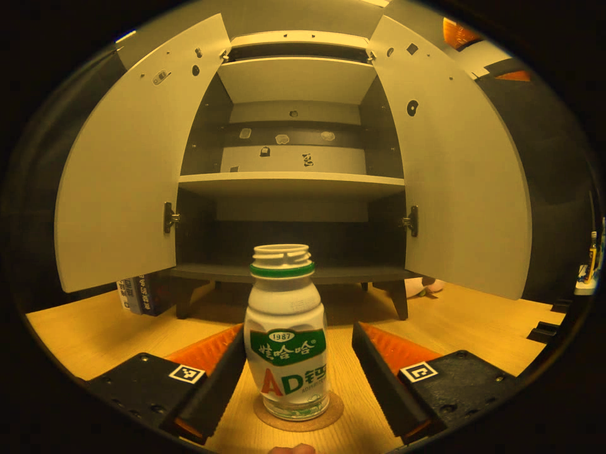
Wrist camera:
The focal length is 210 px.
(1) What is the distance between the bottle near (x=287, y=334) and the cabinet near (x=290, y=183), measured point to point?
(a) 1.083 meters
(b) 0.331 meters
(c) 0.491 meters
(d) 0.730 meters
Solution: b
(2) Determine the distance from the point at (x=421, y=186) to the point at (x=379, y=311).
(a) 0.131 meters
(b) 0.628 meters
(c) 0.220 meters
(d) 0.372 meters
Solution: d
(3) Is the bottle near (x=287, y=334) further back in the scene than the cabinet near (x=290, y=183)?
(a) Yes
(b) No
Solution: b
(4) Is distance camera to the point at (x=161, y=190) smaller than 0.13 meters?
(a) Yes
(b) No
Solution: b
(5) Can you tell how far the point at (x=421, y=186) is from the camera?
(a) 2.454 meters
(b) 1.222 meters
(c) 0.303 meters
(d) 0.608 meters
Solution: c
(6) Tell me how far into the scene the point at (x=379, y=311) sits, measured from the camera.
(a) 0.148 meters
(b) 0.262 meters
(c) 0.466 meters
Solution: c
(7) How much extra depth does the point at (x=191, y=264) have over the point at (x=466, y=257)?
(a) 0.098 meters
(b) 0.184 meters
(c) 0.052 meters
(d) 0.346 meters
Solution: b
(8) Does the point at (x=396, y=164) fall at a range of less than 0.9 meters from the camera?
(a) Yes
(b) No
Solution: a
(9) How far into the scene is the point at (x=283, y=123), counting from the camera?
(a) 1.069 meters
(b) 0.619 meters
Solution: b
